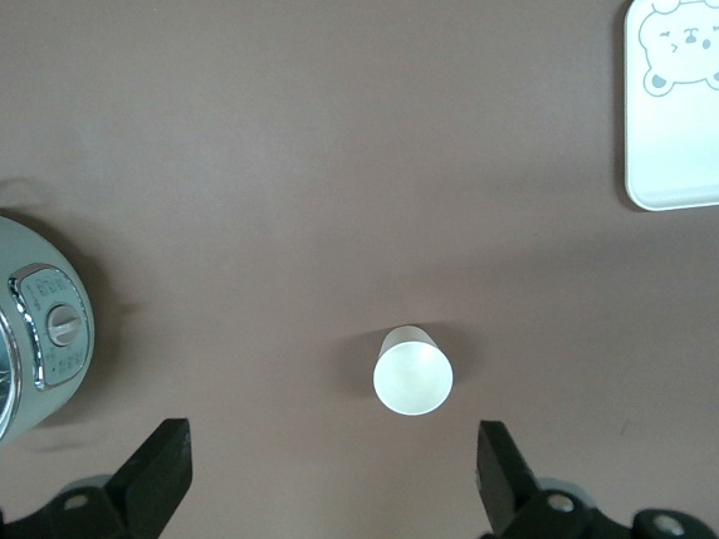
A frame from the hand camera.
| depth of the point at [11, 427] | 45.5 cm |
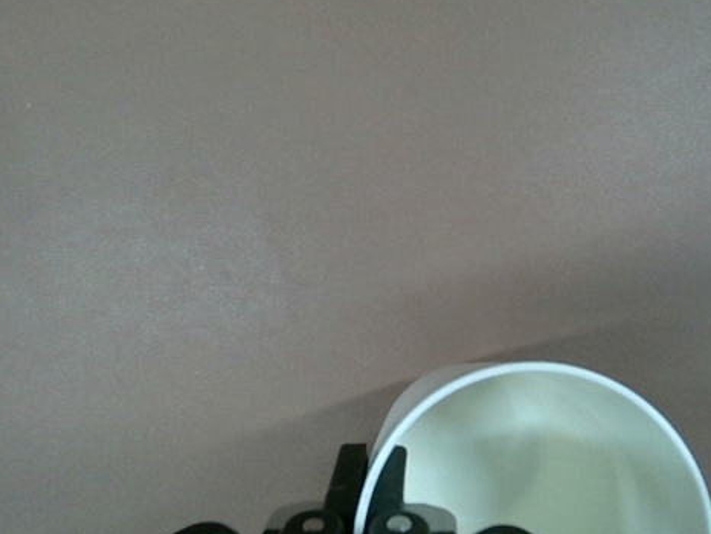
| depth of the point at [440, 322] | 21.7 cm |
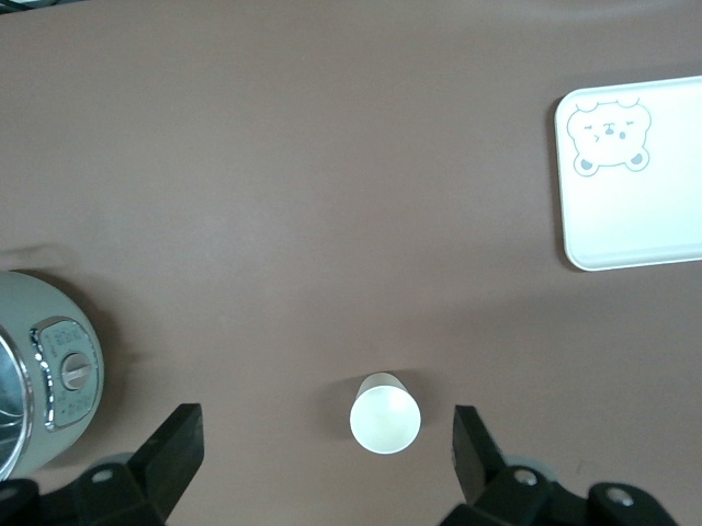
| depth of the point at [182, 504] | 55.7 cm |
